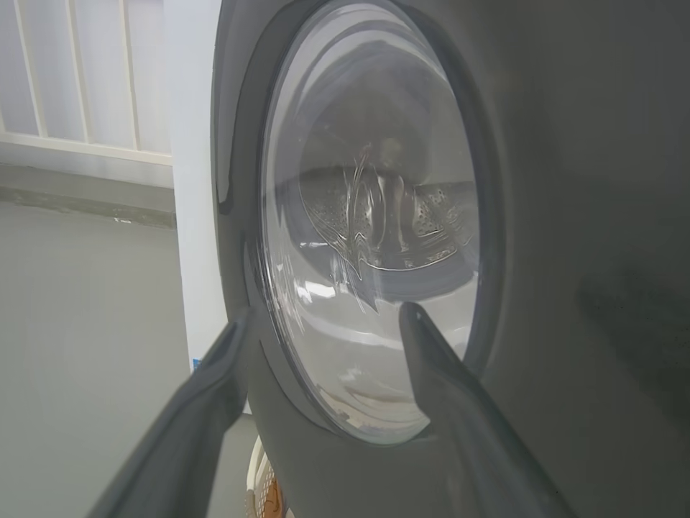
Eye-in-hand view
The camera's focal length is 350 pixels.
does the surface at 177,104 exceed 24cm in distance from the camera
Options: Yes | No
Yes
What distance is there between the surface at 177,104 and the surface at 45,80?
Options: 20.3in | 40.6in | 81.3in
40.6in
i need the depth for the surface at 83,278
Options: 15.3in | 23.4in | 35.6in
35.6in
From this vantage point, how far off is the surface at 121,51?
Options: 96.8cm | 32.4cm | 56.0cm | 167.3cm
96.8cm
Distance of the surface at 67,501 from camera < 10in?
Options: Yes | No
No
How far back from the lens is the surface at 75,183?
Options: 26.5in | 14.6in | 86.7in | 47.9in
47.9in
